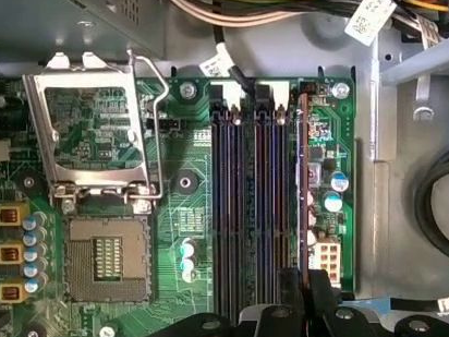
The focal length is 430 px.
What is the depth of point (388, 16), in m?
0.175
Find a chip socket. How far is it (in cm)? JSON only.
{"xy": [107, 250], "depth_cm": 20.4}
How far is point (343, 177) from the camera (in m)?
0.198
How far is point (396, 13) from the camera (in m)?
0.194
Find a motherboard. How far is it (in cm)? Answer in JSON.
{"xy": [51, 272], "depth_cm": 20.5}
